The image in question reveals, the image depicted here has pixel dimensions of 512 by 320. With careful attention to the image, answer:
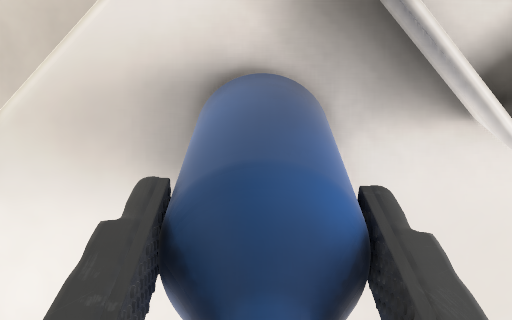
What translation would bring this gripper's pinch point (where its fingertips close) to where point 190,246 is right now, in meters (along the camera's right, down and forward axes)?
(-0.019, 0.006, -0.040)

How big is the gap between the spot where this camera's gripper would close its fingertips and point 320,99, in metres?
0.08

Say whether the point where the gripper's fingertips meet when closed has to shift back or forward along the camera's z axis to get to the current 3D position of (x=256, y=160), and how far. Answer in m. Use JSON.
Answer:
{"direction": "back", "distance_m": 0.032}

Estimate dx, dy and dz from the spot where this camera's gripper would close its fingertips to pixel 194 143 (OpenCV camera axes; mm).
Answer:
(-24, -22, 9)

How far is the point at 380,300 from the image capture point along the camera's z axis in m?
0.13

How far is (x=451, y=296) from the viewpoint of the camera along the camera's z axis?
10.7 cm

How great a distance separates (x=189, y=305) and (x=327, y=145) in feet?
0.23

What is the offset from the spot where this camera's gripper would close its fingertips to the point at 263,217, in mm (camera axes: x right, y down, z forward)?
(-1, -2, -44)

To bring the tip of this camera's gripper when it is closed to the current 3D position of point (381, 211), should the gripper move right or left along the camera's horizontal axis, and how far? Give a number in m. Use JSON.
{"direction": "right", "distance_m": 0.034}

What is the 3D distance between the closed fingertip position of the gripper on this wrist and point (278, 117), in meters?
0.03

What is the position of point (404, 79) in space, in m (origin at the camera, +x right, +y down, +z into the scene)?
(0.067, -0.036, 0.222)

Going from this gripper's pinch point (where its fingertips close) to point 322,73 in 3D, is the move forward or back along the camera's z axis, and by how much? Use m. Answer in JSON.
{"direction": "forward", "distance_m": 0.058}

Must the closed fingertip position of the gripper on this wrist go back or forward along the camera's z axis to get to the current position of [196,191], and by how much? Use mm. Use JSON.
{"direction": "back", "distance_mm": 33}

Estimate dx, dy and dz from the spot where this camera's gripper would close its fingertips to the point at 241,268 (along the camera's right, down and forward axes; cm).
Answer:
(-0.6, 0.9, -5.1)

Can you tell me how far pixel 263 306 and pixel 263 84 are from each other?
0.11m

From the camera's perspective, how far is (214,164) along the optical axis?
0.14 metres

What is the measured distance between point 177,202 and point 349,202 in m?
0.05

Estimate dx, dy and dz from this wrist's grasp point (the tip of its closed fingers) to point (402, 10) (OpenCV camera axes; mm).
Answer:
(48, -67, 6)

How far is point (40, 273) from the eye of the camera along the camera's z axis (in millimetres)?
267

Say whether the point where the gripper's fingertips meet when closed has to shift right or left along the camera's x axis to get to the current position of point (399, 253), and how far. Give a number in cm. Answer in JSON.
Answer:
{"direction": "right", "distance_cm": 3.3}
